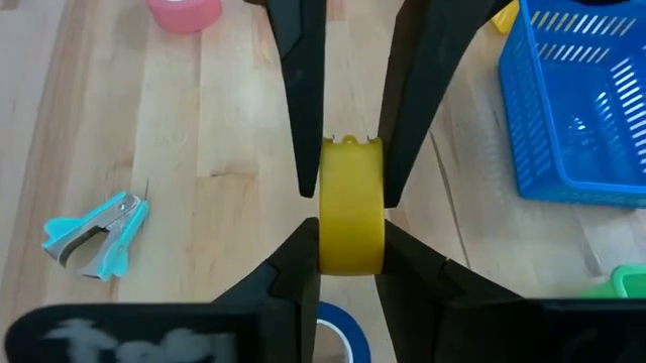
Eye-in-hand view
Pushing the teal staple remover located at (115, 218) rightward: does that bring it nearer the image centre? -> yes
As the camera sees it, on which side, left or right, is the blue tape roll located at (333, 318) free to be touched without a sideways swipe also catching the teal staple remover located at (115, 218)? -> right
